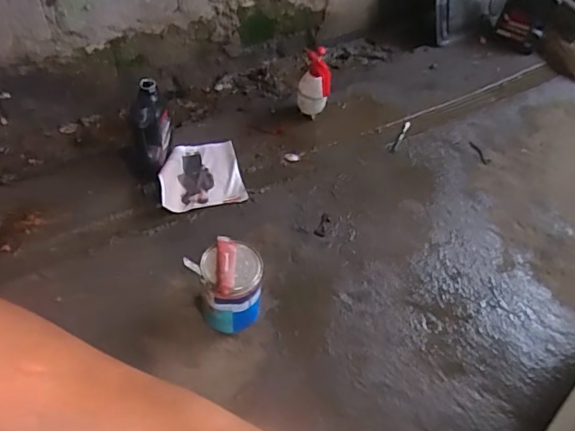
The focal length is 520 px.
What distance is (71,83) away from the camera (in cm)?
175.5

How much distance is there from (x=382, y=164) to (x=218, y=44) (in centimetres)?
75.3

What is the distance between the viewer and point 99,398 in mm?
309

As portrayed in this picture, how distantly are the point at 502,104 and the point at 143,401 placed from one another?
6.538ft

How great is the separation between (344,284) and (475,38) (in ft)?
4.091

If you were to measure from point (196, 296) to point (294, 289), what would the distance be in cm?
27.7

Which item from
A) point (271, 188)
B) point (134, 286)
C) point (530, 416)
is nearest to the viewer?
point (530, 416)

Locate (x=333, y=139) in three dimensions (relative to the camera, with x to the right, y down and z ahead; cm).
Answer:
(16.4, -27.0, 185.8)

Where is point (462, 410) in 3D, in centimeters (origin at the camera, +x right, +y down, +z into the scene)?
(44.6, 49.7, 133.6)

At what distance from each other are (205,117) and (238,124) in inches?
5.53

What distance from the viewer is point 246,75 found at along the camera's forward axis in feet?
6.842

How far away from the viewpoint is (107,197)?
5.605 ft

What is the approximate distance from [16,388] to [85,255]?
1.317m

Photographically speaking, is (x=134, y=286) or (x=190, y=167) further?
(x=190, y=167)

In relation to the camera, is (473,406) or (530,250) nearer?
(473,406)

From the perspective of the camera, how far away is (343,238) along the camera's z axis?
1.633 metres

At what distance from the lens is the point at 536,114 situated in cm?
199.3

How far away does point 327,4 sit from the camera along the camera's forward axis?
2.019 meters

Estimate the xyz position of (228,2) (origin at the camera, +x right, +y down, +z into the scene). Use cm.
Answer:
(-20.7, -74.7, 183.2)

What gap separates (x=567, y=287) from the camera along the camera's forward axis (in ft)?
5.109

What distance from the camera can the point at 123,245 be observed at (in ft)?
5.180

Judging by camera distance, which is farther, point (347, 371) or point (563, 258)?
point (563, 258)

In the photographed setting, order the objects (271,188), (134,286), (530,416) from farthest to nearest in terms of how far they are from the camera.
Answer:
1. (271,188)
2. (134,286)
3. (530,416)
